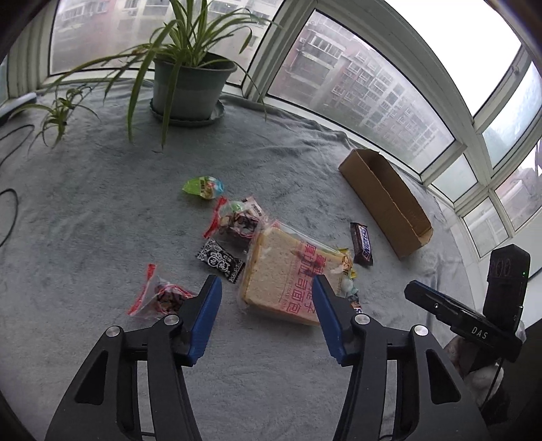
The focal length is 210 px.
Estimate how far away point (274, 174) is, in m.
0.34
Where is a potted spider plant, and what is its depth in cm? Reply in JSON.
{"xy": [190, 75], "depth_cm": 22.9}
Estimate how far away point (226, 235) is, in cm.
22.1
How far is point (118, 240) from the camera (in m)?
0.18
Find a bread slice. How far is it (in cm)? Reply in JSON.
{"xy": [277, 279], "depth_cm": 18.9}
